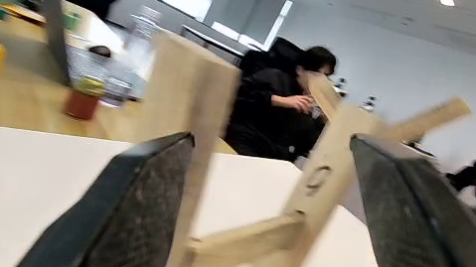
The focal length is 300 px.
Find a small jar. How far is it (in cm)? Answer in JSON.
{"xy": [81, 103], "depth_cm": 51.1}
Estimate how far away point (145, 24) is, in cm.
63.2
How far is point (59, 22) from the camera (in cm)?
63.1
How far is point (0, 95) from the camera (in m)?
0.45
